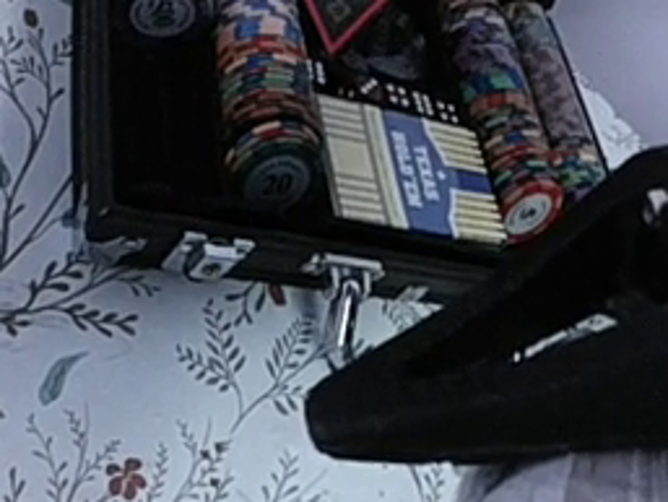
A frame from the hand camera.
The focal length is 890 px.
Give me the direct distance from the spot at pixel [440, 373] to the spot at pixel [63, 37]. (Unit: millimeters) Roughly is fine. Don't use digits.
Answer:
two hundred seventy-two millimetres
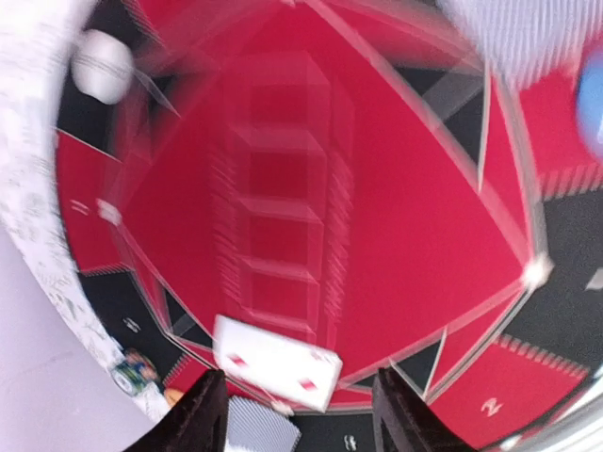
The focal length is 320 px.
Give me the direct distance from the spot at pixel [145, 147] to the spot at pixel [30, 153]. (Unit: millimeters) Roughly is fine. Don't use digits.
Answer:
one hundred ninety-five millimetres
